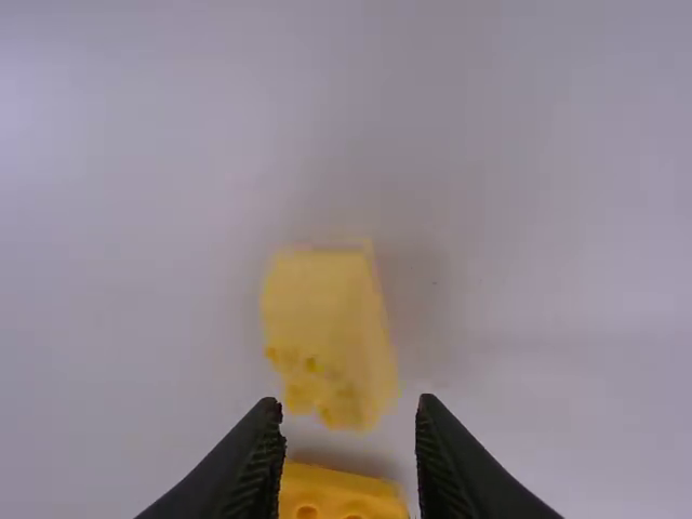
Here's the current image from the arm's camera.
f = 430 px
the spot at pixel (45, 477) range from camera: 6.3 inches.
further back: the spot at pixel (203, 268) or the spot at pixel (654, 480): The spot at pixel (654, 480).
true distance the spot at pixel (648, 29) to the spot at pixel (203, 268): 6.1 inches.
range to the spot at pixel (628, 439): 6.2 inches.
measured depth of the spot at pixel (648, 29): 4.9 inches.
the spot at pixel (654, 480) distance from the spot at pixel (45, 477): 9.2 inches.
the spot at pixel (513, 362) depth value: 5.9 inches.
